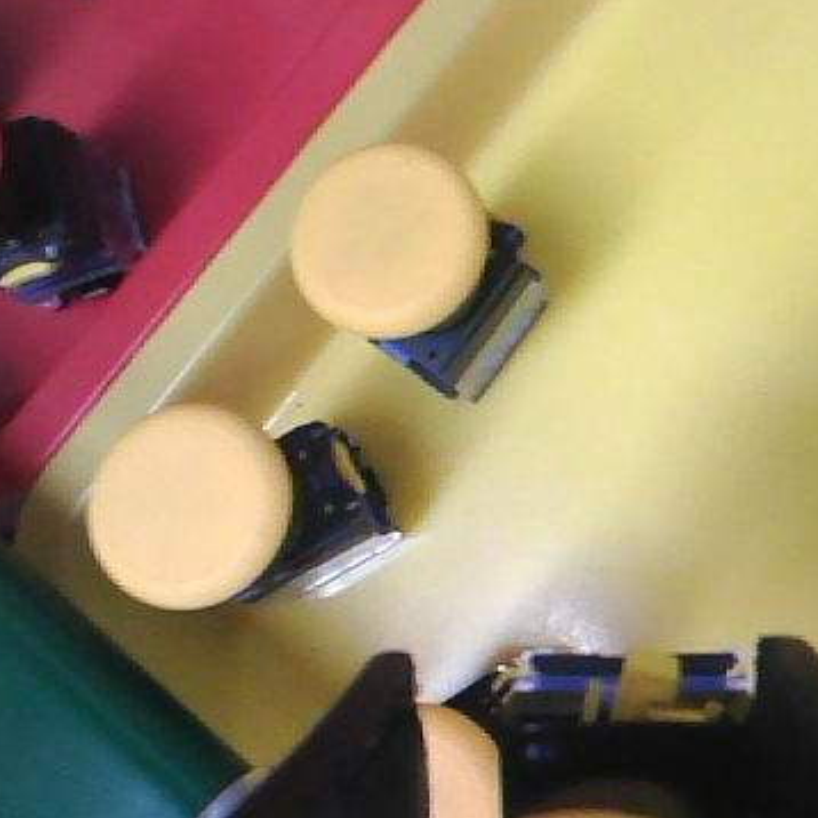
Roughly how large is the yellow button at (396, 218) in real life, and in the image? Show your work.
True span ≈ 3.7 cm
Opposite edges: (359, 331), (420, 149)
Span in the image = √((420 - 359)² + (331 - 149)²) = 192 px
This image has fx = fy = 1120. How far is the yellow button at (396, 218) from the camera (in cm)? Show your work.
Distance = focal length · true span / span in the image = 1120 · 3.7 / 192 = 21.6 cm
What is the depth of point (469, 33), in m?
0.272
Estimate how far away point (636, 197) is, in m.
0.290
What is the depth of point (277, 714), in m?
0.275
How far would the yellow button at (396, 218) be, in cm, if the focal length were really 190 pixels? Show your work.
Distance = focal length · true span / span in the image = 190 · 3.7 / 192 = 3.7 cm
